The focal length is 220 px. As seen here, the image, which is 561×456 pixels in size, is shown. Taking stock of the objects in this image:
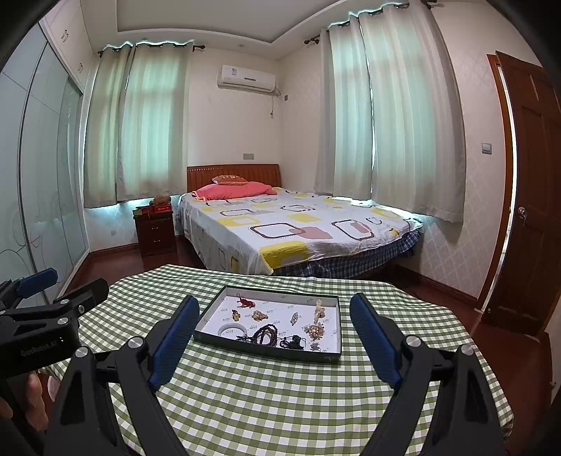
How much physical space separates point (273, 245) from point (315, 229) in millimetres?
339

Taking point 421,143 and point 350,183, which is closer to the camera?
point 421,143

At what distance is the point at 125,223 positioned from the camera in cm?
224.7

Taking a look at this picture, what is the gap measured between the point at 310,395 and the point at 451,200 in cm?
163.4

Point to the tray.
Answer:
(335, 324)

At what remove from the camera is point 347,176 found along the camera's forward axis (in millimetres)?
2023

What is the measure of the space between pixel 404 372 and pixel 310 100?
9.769ft

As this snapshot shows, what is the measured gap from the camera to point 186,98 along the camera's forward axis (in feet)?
6.818

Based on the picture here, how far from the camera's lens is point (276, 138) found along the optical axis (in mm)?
3065

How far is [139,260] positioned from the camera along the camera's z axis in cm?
207.4

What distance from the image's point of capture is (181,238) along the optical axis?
8.580 feet

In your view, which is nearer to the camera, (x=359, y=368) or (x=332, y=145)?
(x=359, y=368)

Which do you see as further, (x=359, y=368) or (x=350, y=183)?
(x=350, y=183)

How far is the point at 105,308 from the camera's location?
505 millimetres

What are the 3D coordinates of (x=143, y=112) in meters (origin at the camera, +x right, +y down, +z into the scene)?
(-1.570, -1.571, 1.910)

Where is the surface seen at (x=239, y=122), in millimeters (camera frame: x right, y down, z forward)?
(-481, -1687, 2711)

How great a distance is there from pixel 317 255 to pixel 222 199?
162.4cm

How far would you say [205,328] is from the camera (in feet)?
1.599
